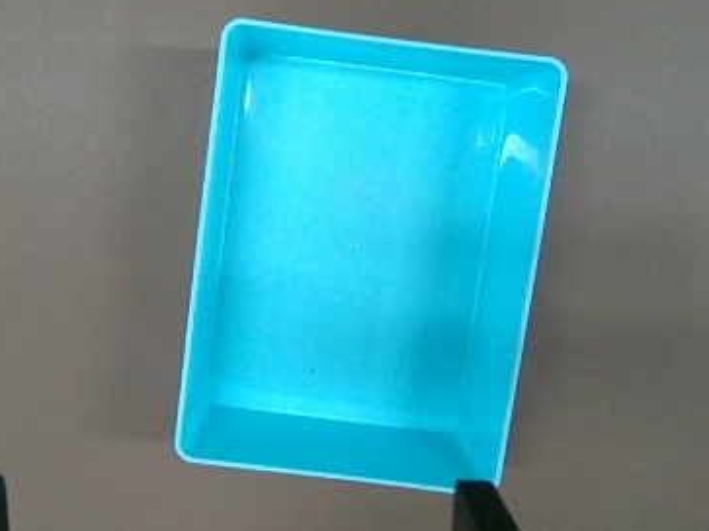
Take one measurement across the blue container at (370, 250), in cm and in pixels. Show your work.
Physical size ≈ 32.6 cm
Opposite edges: (341, 479), (396, 41)
Size in pixels = √((396 − 341)² + (479 − 41)²) = 441 px
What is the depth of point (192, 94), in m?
0.624
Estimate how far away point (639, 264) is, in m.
0.638
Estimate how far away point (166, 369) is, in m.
0.651
